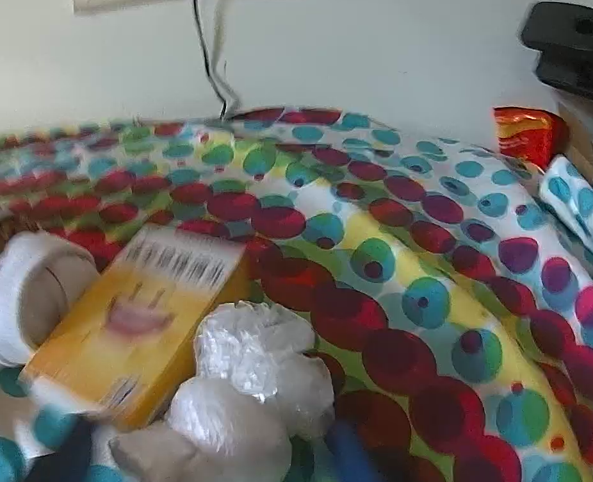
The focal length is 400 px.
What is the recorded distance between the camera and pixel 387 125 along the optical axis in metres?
0.335

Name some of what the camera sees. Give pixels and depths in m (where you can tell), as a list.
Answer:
- yellow box (144, 324): 0.126 m
- white sock (22, 299): 0.115 m
- crumpled clear plastic bag (246, 401)

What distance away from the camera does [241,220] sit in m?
0.222

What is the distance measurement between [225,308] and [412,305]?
9.6 cm

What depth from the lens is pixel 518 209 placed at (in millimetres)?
234

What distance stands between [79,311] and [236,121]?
231 mm

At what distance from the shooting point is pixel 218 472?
9.0 centimetres

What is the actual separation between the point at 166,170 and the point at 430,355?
0.204 m

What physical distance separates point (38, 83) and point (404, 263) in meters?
0.340

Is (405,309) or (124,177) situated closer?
(405,309)

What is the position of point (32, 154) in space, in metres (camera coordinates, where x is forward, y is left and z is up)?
(0.290, 0.226, 0.089)

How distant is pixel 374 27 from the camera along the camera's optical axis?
0.279m

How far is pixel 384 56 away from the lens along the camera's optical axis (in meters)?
0.295

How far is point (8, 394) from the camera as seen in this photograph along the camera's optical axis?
0.123 meters

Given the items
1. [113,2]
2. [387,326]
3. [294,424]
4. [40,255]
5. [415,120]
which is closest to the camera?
[294,424]

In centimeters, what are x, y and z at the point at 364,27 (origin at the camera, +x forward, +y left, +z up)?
(28.0, -6.1, 17.1)

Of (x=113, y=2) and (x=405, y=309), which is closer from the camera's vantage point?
(x=405, y=309)

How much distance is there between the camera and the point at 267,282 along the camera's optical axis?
186 millimetres
